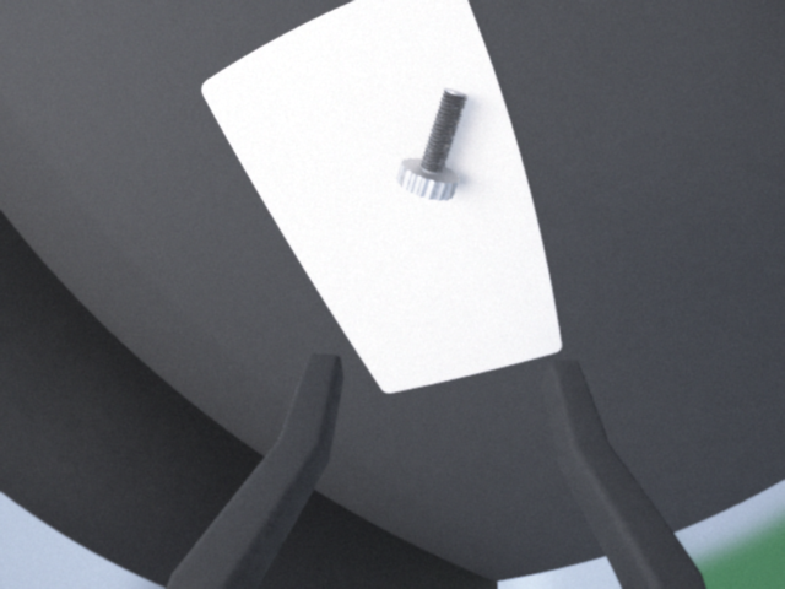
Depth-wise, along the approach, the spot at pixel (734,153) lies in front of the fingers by 24.8 centimetres.
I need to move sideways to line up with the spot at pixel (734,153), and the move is 30.4 centimetres right.
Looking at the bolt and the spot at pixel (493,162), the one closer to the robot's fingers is the bolt.
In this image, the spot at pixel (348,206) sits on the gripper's left.
